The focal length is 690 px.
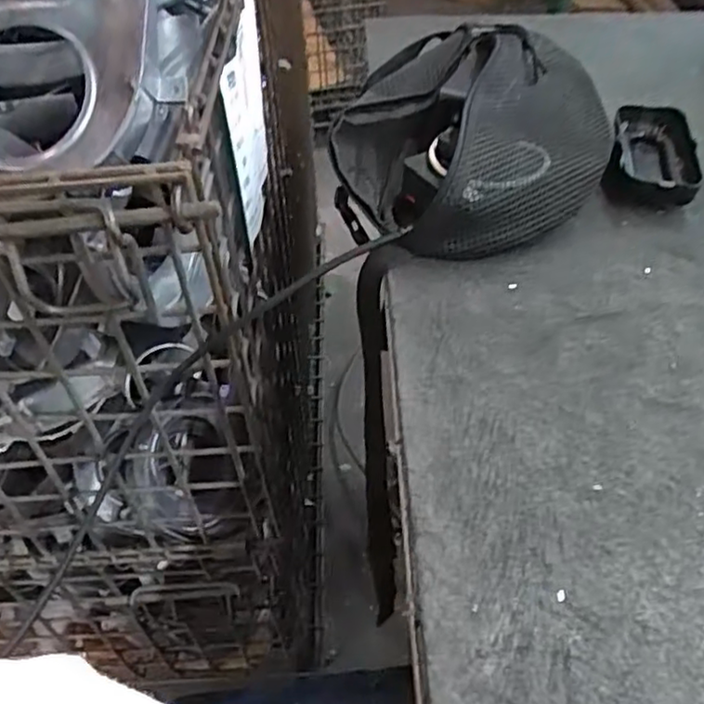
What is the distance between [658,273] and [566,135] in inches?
4.86

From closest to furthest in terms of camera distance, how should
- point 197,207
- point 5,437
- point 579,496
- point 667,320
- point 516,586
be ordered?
point 516,586, point 579,496, point 197,207, point 667,320, point 5,437

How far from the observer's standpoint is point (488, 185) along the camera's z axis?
0.42 meters

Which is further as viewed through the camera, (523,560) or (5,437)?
(5,437)

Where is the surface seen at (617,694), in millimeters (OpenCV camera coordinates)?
(104, 134, 268)

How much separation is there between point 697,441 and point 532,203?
0.583ft

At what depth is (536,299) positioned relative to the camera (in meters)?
0.41

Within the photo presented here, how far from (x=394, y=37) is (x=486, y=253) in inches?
14.66

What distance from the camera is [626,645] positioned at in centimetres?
28.1

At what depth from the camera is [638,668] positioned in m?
0.28

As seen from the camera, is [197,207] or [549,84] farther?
[549,84]

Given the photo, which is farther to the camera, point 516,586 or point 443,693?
point 516,586

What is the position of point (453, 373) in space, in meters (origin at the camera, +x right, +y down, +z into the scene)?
(0.056, 0.012, 0.378)

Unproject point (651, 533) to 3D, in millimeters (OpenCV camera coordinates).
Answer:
(137, 83, 313)

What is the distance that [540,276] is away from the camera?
428 millimetres

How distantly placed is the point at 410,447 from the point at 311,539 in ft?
2.46

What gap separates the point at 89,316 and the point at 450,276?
0.23 metres

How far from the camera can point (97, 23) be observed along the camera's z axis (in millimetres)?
415

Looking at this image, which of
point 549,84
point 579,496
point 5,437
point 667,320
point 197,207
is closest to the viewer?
point 579,496

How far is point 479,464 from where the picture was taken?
0.34 m

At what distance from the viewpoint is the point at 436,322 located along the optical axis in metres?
0.40

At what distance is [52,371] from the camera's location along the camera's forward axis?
18.69 inches

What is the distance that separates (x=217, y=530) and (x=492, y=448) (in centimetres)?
40.4
